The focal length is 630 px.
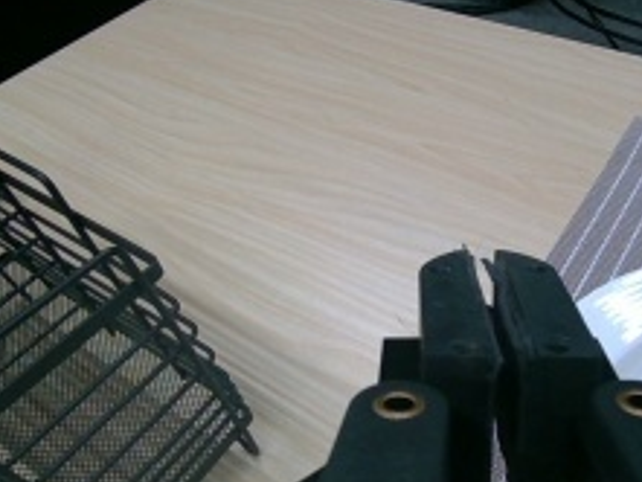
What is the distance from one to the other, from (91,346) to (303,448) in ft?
0.460

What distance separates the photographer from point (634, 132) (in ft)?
1.299

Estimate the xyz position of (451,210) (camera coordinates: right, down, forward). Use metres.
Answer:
(0.081, -0.019, 0.385)

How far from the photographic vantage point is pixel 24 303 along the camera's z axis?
40.0cm

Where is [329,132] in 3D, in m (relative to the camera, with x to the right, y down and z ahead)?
(0.008, -0.079, 0.466)

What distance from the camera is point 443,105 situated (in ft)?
1.509

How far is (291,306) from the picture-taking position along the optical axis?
36.0cm

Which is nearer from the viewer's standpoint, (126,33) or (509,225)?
(509,225)

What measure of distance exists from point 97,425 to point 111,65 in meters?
0.388

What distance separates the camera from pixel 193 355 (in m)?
0.251

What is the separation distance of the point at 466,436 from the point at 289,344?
272 millimetres

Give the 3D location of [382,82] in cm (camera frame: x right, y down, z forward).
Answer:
(4.9, -12.4, 49.7)

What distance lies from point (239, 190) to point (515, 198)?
183 mm

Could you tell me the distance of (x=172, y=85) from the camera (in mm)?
551

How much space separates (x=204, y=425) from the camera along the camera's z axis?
0.309m

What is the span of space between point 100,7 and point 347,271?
1.174m

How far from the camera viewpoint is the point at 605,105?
42.5 centimetres

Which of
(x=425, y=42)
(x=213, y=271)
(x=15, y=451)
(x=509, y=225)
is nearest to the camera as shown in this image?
(x=15, y=451)

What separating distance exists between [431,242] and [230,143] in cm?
18.2

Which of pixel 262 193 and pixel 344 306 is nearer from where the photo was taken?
pixel 344 306

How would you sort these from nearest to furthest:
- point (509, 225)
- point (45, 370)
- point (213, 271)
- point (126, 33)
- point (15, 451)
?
point (45, 370) → point (15, 451) → point (509, 225) → point (213, 271) → point (126, 33)

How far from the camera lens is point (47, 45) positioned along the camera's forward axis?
1.290 metres

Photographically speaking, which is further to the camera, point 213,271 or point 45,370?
point 213,271
